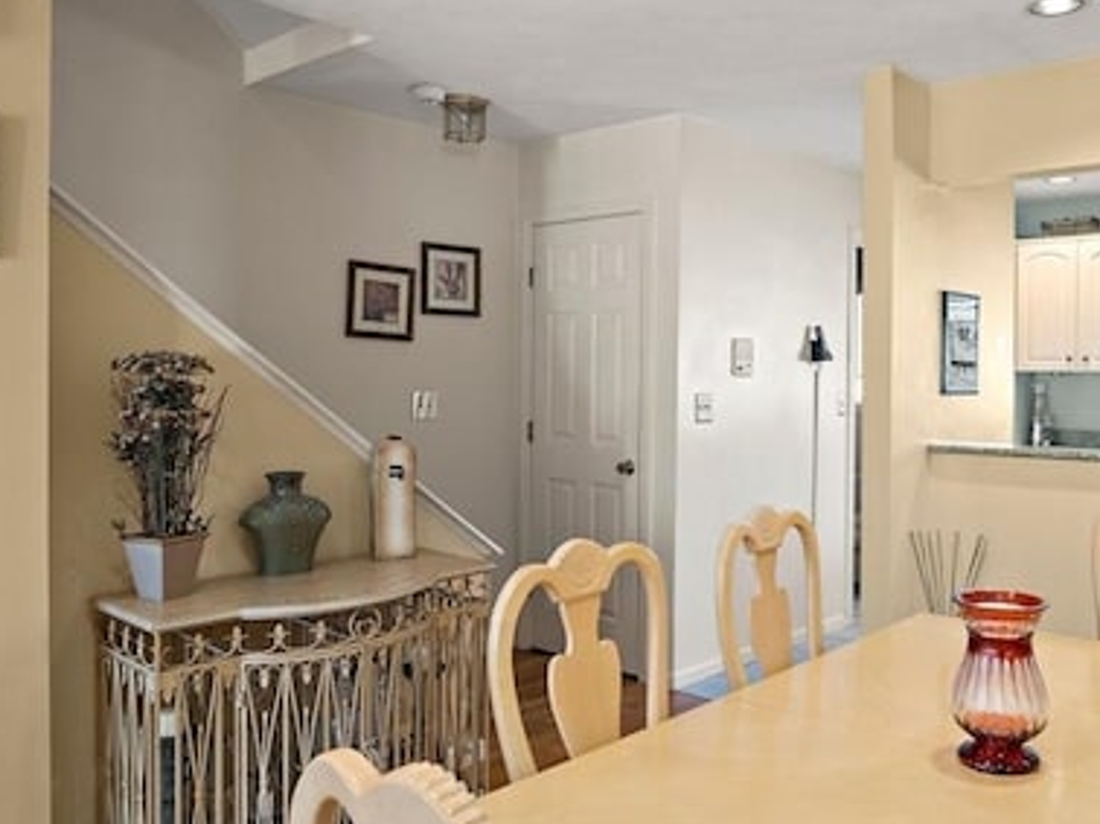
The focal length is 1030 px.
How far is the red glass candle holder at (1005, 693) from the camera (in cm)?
145.2
